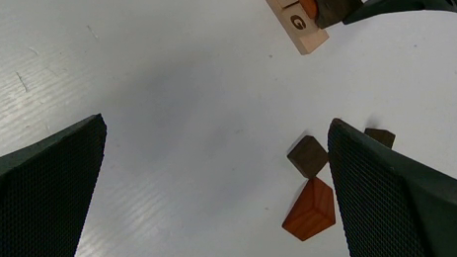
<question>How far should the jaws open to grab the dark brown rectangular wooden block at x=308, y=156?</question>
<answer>about 33 millimeters</answer>
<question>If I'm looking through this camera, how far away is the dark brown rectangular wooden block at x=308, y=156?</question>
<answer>about 362 millimeters</answer>
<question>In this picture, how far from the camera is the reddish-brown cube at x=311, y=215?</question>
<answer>about 350 millimeters</answer>
